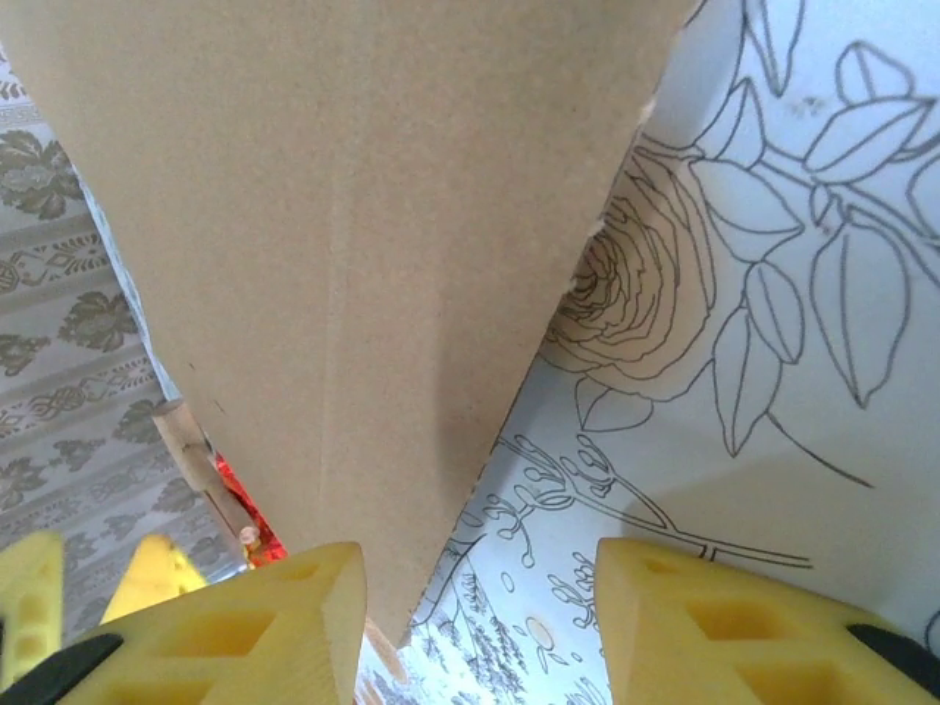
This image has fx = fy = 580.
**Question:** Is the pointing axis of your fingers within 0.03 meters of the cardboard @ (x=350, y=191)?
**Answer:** No

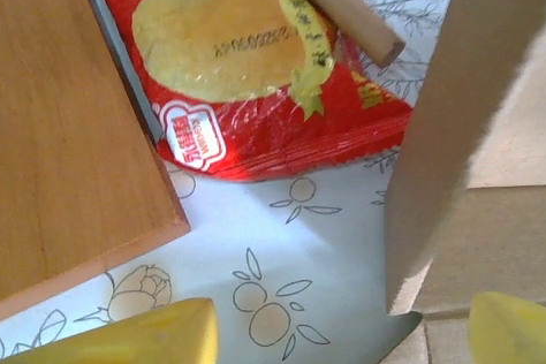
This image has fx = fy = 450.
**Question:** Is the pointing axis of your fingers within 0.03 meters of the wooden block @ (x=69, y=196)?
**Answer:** No

